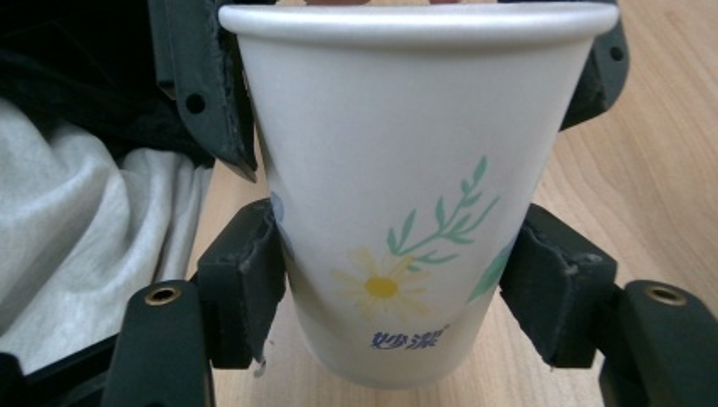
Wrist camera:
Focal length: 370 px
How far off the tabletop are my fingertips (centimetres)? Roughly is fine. 9 centimeters.
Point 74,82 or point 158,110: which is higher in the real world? Point 74,82.
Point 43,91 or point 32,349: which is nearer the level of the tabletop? Point 32,349.
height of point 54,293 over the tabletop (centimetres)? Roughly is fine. 3 centimeters.
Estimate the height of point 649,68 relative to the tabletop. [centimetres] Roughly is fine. 0 centimeters.
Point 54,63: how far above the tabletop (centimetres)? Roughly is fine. 8 centimeters.
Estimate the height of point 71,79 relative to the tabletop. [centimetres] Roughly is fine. 7 centimeters.
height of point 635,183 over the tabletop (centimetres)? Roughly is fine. 0 centimeters.
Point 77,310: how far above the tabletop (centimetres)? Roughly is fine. 3 centimeters.
